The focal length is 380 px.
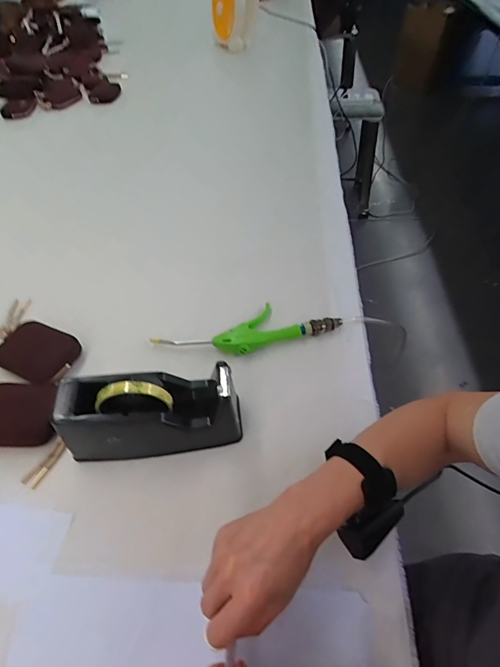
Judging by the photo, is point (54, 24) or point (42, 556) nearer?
point (42, 556)

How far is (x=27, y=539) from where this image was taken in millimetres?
415

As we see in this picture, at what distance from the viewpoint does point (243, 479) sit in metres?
0.45

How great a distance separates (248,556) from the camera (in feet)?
1.00

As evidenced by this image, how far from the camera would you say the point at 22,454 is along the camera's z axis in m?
0.46

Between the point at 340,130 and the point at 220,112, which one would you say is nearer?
the point at 220,112

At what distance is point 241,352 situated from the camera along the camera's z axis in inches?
21.40

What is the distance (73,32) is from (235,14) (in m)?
0.58

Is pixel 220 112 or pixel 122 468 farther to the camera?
pixel 220 112

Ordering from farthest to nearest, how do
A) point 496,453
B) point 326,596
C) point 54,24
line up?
point 54,24, point 326,596, point 496,453

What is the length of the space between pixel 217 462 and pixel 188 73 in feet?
4.79

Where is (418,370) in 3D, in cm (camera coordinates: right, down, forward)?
(76.3, 16.9, 173.9)

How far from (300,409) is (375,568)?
19.0 centimetres

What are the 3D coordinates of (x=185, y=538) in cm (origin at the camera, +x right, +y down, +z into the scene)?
(-6.9, 21.8, 40.9)

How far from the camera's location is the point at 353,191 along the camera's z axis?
191.5cm

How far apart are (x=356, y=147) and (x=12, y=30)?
1.35m

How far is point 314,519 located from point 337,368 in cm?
24.6

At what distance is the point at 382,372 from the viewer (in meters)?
1.71

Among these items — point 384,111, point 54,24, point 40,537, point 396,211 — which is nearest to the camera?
point 40,537

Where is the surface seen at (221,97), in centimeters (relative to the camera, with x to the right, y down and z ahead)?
(-10.4, -86.7, 140.9)

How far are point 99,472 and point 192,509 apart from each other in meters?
0.12

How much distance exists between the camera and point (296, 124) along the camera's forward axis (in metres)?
1.04

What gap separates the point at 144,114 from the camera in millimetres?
1364
